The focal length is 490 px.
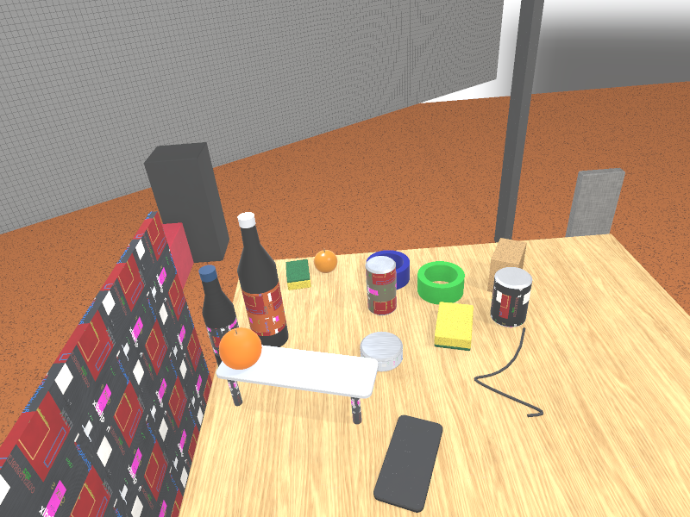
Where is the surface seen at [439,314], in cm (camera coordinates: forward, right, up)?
(104.2, 20.1, -11.8)

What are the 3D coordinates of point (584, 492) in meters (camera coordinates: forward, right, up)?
(0.732, 0.357, -0.349)

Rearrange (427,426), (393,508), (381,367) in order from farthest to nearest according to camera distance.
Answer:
(381,367), (427,426), (393,508)

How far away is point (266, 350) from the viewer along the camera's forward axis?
3.022 ft

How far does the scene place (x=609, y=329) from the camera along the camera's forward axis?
101.2 centimetres

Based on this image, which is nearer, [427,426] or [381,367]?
[427,426]

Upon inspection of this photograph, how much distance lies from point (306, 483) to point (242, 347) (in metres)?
0.243

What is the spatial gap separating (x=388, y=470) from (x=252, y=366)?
0.297 meters

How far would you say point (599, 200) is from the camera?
1995 millimetres

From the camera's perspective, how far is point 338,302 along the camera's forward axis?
3.778ft

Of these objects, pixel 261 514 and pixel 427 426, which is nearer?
pixel 261 514

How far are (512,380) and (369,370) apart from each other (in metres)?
0.279

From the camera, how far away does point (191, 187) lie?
8.805ft

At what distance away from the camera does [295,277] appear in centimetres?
119.8

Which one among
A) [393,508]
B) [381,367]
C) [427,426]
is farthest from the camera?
[381,367]

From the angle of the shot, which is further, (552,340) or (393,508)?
(552,340)

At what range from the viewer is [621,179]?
194.7 cm

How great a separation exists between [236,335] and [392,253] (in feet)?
1.632

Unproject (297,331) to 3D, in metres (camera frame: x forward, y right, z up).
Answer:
(1.076, -0.105, -0.160)

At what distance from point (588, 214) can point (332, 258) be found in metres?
1.329

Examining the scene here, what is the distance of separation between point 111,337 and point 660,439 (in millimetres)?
992

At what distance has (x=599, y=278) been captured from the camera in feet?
3.787

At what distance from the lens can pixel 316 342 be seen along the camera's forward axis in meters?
1.042
